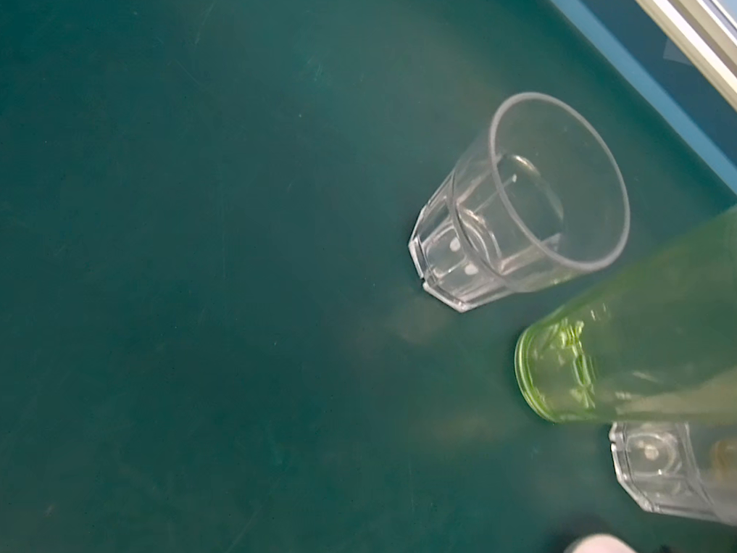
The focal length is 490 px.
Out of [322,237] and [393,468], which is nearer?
[393,468]

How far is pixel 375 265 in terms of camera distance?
10.31 inches

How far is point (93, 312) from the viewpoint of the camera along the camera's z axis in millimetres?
205

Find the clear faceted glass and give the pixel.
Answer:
(526, 208)

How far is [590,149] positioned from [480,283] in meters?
0.080

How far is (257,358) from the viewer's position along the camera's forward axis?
224mm

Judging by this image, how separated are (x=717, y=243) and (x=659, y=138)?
0.982ft

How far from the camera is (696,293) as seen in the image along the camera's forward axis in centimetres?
17.0

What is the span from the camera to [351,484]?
224mm

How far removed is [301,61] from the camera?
0.929 feet

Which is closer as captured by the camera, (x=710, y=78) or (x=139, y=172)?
(x=139, y=172)

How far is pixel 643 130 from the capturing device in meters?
0.409

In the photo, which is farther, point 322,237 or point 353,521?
point 322,237

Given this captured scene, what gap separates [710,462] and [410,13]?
12.06 inches

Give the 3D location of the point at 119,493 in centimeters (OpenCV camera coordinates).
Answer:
(-9.3, 7.7, 19.0)

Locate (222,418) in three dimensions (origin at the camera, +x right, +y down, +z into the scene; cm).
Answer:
(-6.1, 5.7, 21.1)

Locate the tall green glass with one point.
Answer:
[691,313]

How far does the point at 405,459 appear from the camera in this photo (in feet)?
0.778

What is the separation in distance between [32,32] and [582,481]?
351mm
